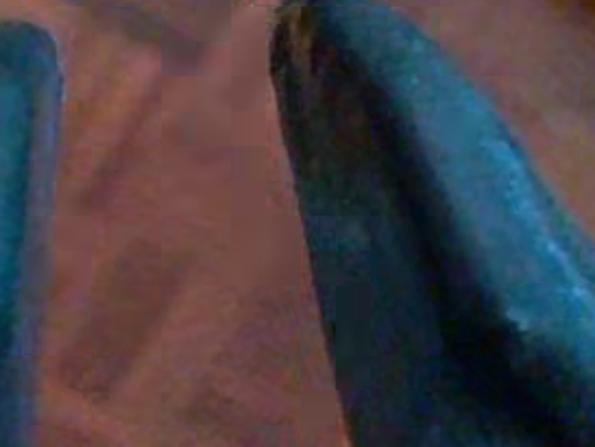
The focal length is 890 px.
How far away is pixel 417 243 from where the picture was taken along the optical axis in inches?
2.56

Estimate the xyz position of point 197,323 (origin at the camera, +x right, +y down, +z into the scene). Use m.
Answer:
(-0.082, 0.079, 0.712)

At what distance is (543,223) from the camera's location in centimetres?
6.5

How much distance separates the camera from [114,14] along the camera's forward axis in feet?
2.078

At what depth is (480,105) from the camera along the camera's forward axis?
0.242 ft

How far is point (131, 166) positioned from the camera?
0.664 m

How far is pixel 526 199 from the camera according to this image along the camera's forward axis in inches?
2.58

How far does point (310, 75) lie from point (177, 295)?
2.055 ft

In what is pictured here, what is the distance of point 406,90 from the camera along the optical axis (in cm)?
7.2

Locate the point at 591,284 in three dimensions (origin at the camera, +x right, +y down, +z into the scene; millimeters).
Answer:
(20, 4, 64)

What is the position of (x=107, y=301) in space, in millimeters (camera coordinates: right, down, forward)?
(-150, 62, 693)

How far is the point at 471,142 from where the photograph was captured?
0.224 feet

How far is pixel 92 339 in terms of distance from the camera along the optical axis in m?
0.699
